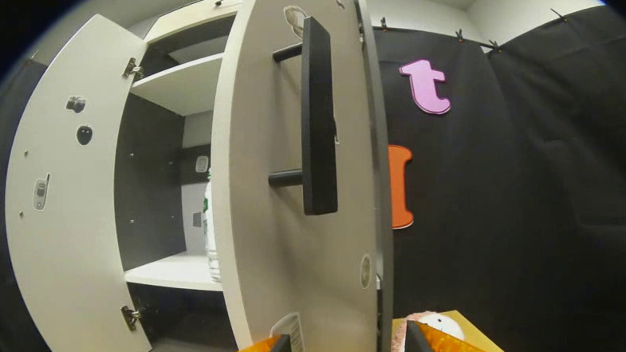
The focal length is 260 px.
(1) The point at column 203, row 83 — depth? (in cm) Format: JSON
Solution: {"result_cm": 49.8}
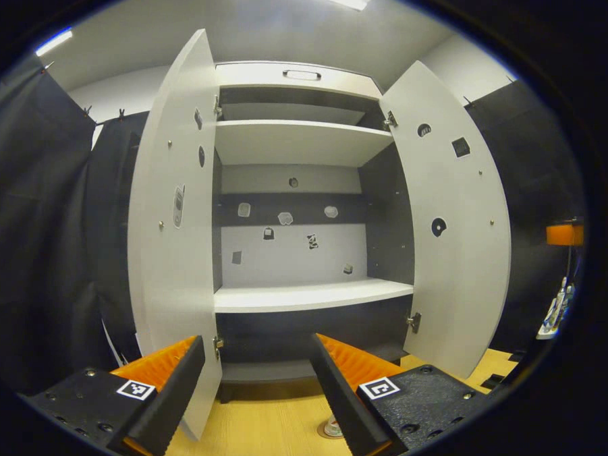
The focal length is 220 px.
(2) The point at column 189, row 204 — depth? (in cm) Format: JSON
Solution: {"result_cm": 25.9}
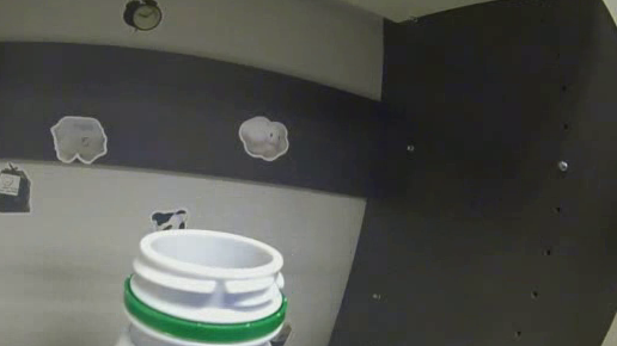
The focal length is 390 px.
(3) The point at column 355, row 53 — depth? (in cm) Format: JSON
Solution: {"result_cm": 38.7}
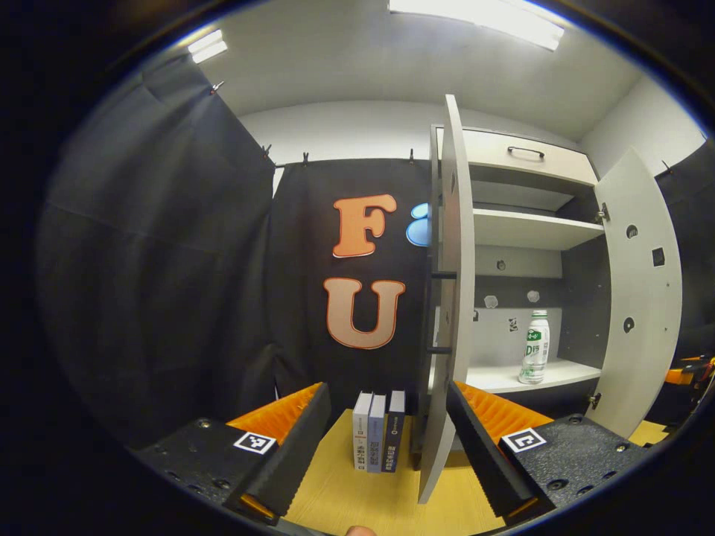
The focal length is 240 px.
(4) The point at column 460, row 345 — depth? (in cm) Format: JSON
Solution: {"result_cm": 21.9}
